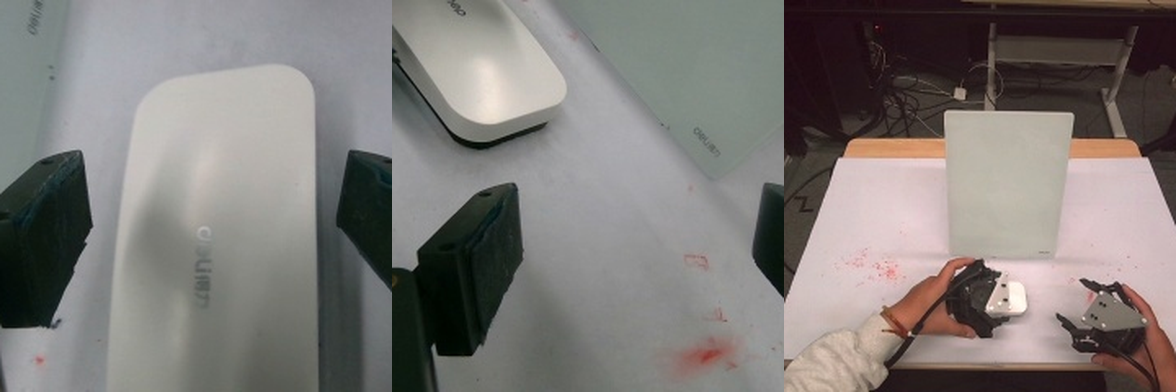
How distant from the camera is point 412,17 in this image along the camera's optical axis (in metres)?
0.155

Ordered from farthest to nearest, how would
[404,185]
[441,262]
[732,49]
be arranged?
[732,49]
[404,185]
[441,262]

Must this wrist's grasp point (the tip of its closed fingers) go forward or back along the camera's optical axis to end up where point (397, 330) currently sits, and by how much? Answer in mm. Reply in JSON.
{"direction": "back", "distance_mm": 56}

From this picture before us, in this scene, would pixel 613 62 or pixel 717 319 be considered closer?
pixel 717 319

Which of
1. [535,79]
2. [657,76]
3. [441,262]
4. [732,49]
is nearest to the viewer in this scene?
[441,262]

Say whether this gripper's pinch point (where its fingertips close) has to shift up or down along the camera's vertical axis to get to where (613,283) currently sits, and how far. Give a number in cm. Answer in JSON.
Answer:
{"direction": "down", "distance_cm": 3.1}

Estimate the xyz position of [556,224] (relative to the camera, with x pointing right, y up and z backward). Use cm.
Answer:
(-1.4, -1.3, -15.9)

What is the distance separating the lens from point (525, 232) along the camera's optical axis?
0.152 m

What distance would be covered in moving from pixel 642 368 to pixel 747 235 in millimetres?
103

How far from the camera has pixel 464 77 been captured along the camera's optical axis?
0.499 feet

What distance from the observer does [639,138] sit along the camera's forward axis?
0.211 m

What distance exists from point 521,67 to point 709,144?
11.5 centimetres

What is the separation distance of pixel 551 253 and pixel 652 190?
70 mm

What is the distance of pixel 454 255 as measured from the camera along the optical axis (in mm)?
66

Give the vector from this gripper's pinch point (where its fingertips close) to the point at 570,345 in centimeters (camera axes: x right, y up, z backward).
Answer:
(-2.2, -4.9, -2.1)

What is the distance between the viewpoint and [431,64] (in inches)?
5.84

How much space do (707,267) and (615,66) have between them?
14.5cm

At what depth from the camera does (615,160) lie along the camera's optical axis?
19.3 cm

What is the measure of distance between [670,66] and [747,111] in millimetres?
55

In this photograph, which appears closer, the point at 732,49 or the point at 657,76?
the point at 732,49

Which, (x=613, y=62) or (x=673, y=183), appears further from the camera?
(x=613, y=62)

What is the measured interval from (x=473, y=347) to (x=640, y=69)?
200 millimetres

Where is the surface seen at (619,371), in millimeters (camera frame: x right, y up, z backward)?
(12, -66, -133)

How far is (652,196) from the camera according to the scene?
188 mm

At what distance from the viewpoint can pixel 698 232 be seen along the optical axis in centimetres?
18.6

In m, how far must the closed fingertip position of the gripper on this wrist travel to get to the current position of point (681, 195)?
0.093

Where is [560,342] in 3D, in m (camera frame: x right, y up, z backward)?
(-0.010, -0.054, -0.132)
